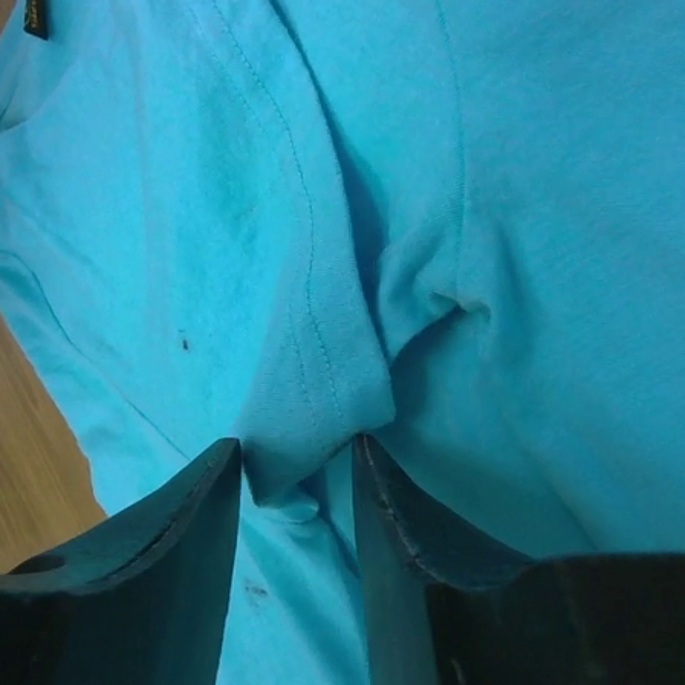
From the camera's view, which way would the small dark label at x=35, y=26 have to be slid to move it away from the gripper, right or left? left
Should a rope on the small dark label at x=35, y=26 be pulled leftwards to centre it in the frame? no
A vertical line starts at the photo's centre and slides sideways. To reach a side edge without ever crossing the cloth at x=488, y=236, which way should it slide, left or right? left
